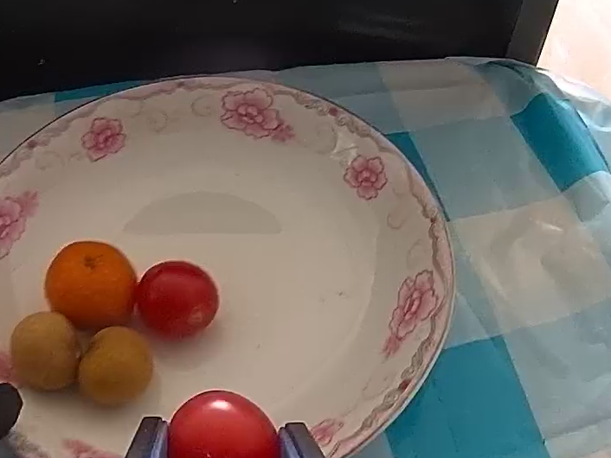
> For reaching the flowered white plate at pixel (314,226), does the red tomato at pixel (222,444) go up or down in the picture?
up
> Direction check: does moving the small yellow-brown fruit at pixel (117,363) to the red tomato at pixel (222,444) mean going left or right in the image?
right
> Picture-wise, does getting the flowered white plate at pixel (314,226) to the small yellow-brown fruit at pixel (117,363) require moving it down or up?
down
> The flowered white plate at pixel (314,226) stays put; if you carried the small yellow-brown fruit at pixel (117,363) there, would you move it right or left across the image?
right
